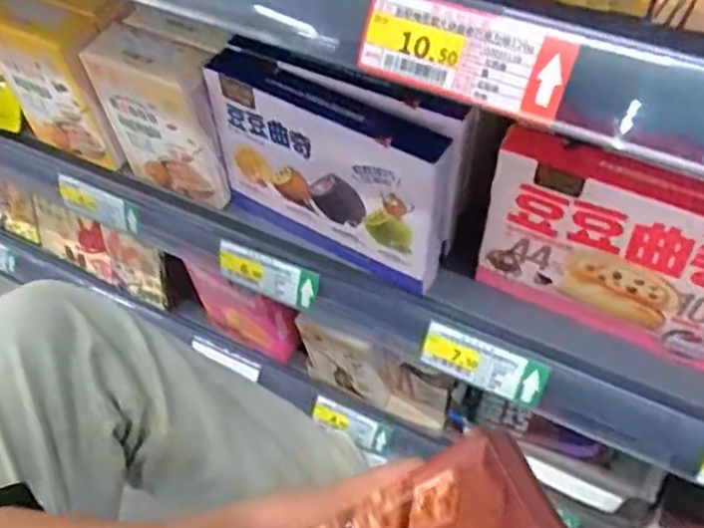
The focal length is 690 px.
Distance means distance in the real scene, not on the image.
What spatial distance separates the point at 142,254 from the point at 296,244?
0.318 metres

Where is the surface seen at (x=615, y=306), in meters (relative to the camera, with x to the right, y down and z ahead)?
(0.185, 0.030, 0.484)

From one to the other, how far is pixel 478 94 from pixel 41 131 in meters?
0.496

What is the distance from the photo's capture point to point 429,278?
54.2 cm

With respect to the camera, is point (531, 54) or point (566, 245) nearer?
point (531, 54)

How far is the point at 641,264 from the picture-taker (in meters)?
0.441

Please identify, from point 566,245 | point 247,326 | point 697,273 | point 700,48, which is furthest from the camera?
point 247,326

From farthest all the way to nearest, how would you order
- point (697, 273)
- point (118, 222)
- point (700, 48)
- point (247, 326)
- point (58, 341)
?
point (247, 326)
point (118, 222)
point (58, 341)
point (697, 273)
point (700, 48)

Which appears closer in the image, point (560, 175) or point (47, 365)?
point (560, 175)

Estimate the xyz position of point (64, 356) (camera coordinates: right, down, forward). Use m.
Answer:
(-0.213, 0.068, 0.510)

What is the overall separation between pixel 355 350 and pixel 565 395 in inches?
9.02

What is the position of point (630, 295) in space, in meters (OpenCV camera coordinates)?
(0.189, 0.021, 0.466)

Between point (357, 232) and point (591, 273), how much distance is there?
17.1 cm

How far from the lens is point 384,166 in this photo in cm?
45.1

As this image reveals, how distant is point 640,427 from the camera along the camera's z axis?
1.627ft

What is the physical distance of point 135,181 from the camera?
64.2 centimetres

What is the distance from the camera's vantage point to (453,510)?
219 millimetres

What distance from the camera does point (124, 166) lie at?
64.6 cm

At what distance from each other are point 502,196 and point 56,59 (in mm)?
365

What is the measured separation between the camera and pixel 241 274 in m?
0.604

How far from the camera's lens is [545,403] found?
0.518 metres

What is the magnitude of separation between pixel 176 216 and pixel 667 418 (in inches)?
16.90

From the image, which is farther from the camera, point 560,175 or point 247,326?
point 247,326
